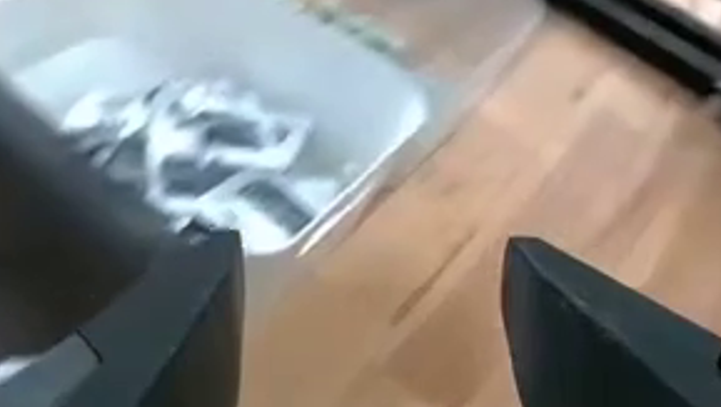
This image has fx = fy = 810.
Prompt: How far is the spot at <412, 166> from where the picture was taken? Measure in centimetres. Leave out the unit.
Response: 45.2

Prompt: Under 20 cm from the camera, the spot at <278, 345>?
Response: No.

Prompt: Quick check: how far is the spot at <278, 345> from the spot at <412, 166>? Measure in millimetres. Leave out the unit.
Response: 146

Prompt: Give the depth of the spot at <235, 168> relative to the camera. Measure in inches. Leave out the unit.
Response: 14.2

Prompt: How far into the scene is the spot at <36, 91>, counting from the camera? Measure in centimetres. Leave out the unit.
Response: 39.0

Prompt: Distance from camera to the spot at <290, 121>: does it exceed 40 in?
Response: No.

